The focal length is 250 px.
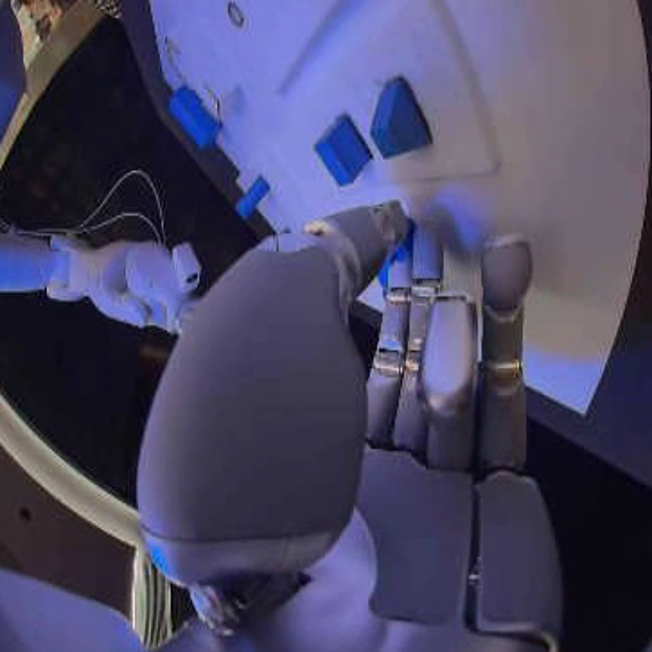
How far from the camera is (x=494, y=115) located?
5.4cm

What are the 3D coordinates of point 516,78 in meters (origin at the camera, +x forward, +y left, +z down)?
(0.040, -0.053, -0.055)

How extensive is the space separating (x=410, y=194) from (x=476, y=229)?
0.035m

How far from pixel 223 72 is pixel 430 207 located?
16.4cm

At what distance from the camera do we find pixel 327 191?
0.165 m

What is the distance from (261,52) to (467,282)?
6.10 inches

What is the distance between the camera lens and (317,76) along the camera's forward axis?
0.089 meters

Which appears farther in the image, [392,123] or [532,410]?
[532,410]

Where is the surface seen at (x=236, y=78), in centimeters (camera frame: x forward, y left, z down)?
(13.0, 6.6, -13.7)

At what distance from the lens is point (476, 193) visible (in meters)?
0.080

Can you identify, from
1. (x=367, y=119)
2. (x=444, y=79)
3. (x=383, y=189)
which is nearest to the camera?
(x=444, y=79)

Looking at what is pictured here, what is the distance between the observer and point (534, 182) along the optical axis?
0.058 m

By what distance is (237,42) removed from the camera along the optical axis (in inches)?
3.81

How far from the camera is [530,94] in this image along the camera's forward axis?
4.0 cm

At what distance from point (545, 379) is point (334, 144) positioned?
0.609ft

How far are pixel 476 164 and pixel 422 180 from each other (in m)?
0.031

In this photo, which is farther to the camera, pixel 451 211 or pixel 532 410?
pixel 532 410

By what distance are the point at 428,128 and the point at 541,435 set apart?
0.295 metres

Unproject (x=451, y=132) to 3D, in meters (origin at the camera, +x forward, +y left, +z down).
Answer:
(0.065, -0.042, -0.052)

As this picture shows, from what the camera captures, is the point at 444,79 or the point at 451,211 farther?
the point at 451,211

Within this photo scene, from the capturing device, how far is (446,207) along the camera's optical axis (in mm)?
98

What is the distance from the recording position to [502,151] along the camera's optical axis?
6.0 cm

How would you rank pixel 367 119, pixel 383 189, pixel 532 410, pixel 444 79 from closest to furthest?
pixel 444 79 → pixel 367 119 → pixel 383 189 → pixel 532 410
